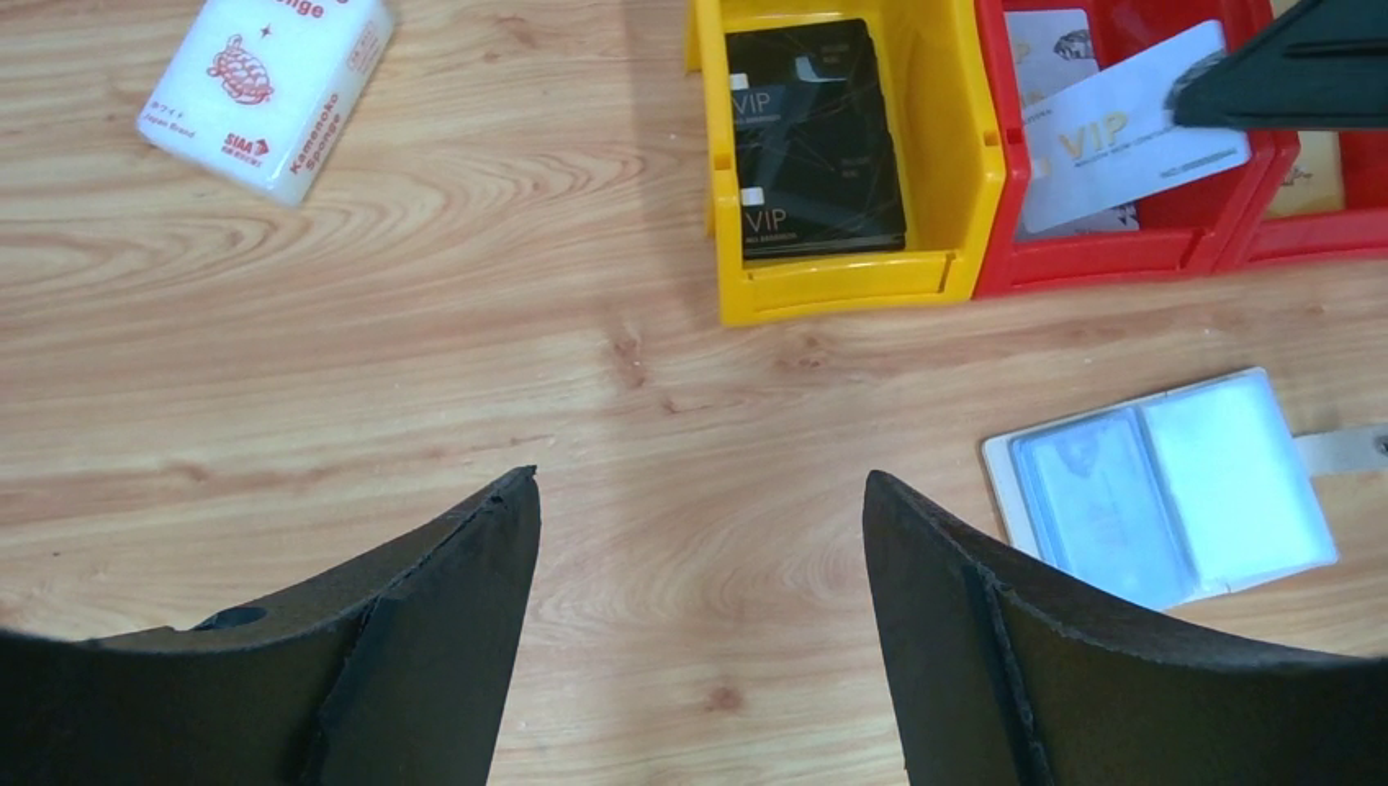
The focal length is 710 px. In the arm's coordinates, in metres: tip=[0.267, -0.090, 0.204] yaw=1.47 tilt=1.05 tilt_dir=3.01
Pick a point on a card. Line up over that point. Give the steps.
Card: at (1110, 148)
Where the gripper would land: (681, 500)
Gap right in the image ≈ 0.186 m
Gap up in the image ≈ 0.153 m
Image right, in the arm's axes = (cos(yaw), sin(yaw)) = (cos(1.47), sin(1.47)) = (0.101, 0.995)
Image up, in the arm's axes = (-sin(yaw), cos(yaw)) = (-0.995, 0.101)
Move = gap right × image right + gap up × image up = 0.186 × (0.101, 0.995) + 0.153 × (-0.995, 0.101) = (-0.133, 0.201) m
Target = tip + move = (0.267, -0.090) + (-0.133, 0.201) = (0.134, 0.111) m
Length of the move = √((-0.133)² + 0.201²) = 0.241 m
Lined up to begin with (within 0.02 m)? 0.241 ≥ 0.02, so no
